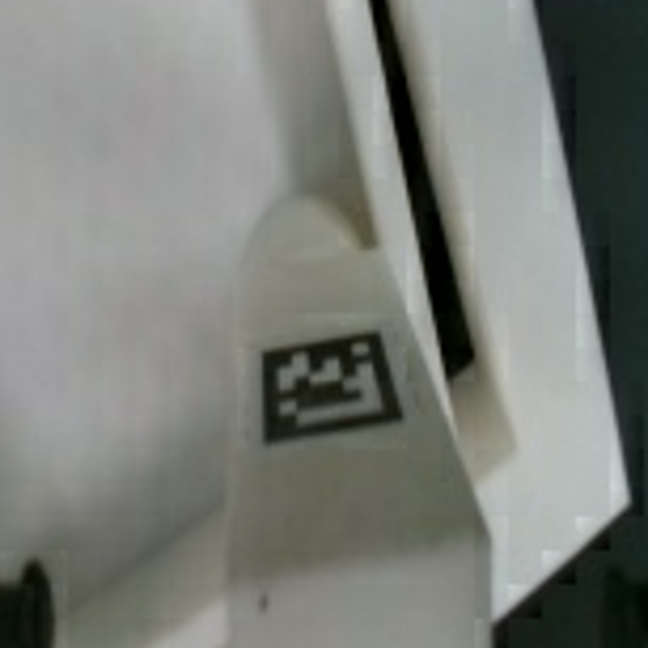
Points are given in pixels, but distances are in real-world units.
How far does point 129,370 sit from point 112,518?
0.024 metres

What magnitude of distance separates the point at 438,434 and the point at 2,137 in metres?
0.109

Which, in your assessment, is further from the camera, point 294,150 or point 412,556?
point 294,150

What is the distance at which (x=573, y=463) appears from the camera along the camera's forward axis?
15.2 cm

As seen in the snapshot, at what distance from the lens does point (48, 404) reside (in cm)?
16.2

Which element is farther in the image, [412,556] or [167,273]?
[167,273]

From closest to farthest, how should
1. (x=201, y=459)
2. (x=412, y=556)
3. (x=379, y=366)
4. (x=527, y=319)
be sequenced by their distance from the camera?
(x=412, y=556), (x=379, y=366), (x=527, y=319), (x=201, y=459)

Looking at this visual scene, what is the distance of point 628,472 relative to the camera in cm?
18.6

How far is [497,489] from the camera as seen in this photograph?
151mm

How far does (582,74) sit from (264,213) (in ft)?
0.255

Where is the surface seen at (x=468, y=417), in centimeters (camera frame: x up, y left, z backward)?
(-1.2, -3.2, -15.2)

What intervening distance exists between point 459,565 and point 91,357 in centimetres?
11.1

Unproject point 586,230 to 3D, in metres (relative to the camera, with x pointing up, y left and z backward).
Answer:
(0.013, -0.065, -0.171)

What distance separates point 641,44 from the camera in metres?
0.163

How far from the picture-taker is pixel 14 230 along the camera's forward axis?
15.2 cm

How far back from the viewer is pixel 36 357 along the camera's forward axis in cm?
15.9

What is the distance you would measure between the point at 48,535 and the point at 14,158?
0.056m

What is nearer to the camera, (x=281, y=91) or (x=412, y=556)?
(x=412, y=556)

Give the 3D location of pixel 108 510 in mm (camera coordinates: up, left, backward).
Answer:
(-27, 55, -169)

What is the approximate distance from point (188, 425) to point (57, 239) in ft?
0.134

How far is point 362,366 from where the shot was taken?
4.15 inches

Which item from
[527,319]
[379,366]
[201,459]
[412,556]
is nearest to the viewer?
[412,556]

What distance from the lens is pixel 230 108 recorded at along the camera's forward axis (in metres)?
0.152
